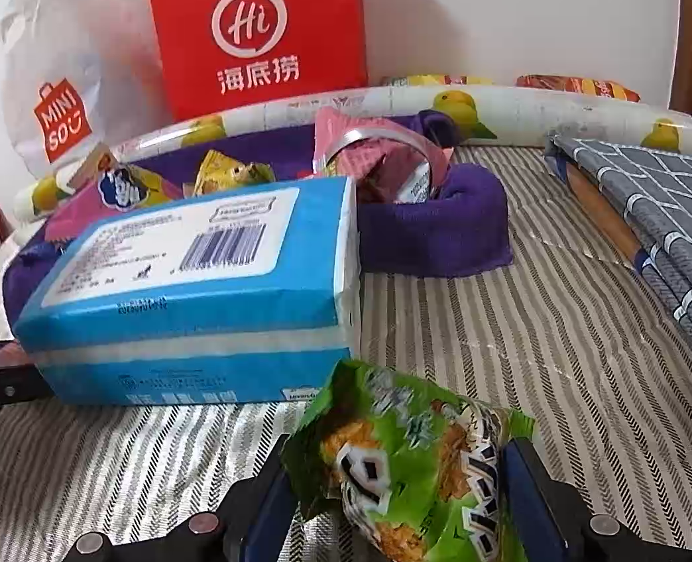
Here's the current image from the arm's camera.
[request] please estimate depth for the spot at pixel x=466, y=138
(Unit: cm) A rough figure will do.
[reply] 38 centimeters
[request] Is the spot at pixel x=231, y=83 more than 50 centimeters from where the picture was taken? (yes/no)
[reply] no
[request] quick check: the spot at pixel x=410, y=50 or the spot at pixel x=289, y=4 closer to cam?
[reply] the spot at pixel x=289, y=4
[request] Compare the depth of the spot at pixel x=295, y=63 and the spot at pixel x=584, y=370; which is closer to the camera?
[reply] the spot at pixel x=584, y=370
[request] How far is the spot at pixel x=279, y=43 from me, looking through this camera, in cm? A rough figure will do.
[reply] 38 centimeters
